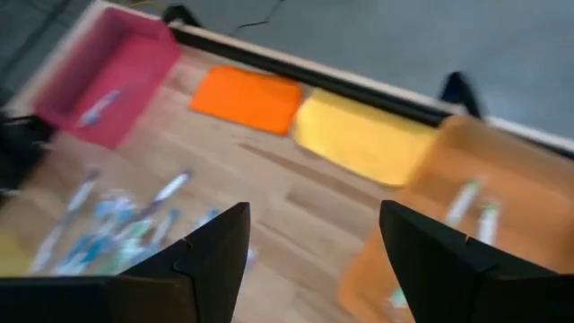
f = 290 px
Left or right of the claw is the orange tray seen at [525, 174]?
right

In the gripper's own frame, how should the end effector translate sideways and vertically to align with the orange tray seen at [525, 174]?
right 0.262 m, down 0.077 m

